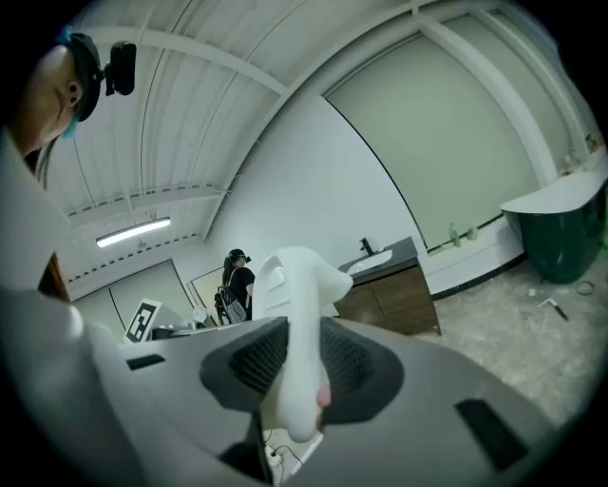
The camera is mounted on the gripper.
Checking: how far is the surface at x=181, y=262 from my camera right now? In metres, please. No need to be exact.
Depth: 2.74 metres.

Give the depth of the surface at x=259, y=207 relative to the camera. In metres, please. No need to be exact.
2.03 metres.

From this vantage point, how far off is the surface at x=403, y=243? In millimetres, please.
1056 millimetres from the camera.

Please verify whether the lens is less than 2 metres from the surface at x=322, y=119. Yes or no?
Yes.

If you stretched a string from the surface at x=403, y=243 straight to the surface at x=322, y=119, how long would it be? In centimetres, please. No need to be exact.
I'd say 144 centimetres.

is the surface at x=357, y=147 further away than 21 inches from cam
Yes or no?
Yes.

